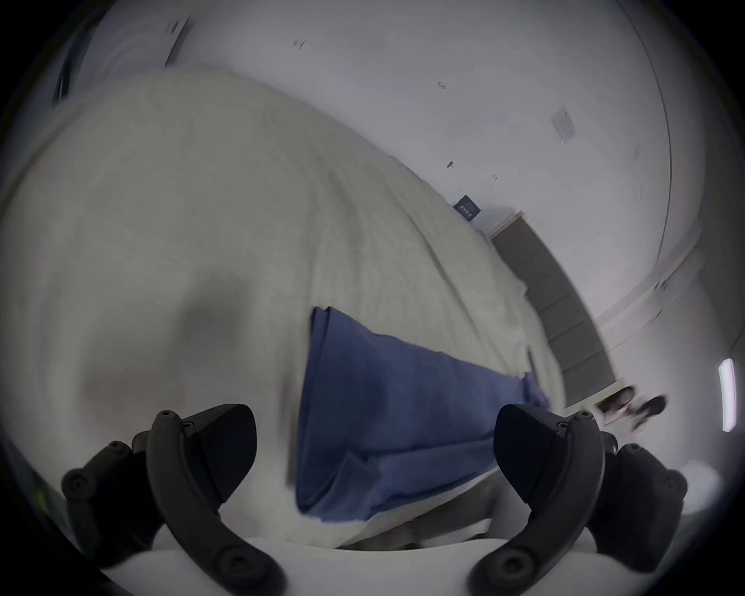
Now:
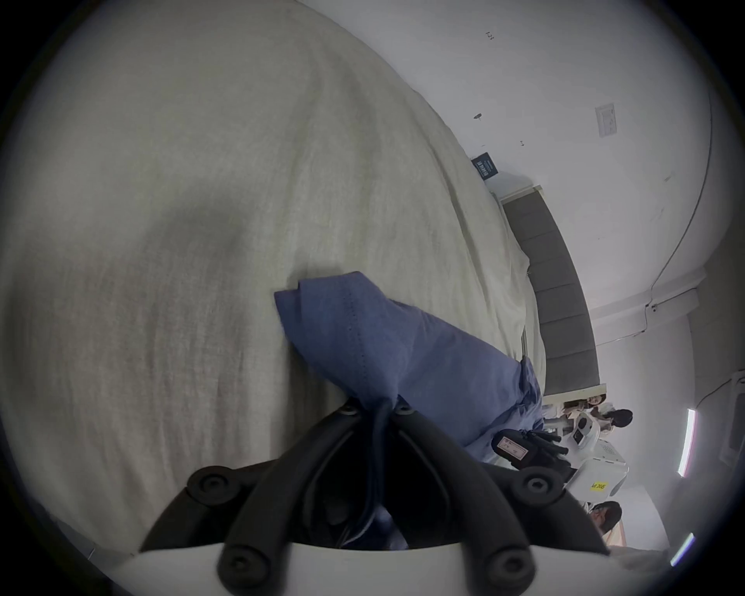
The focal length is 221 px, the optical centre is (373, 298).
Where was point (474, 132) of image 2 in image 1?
[451, 180]
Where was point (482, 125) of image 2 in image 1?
[455, 171]
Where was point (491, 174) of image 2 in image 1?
[475, 213]
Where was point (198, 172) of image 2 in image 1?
[257, 277]
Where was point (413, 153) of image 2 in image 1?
[391, 227]
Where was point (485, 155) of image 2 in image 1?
[465, 198]
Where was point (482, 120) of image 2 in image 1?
[454, 166]
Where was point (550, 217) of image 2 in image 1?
[536, 238]
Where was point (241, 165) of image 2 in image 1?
[280, 270]
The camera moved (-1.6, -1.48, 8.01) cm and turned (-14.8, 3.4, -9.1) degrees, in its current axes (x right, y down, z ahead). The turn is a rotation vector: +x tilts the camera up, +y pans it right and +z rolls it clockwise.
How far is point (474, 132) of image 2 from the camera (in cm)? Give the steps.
In image 1: (451, 180)
Lens distortion: too large to triangulate
Depth ~ 84.2 cm
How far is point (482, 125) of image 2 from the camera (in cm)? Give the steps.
In image 1: (455, 171)
Lens distortion: too large to triangulate
Depth ~ 79.3 cm
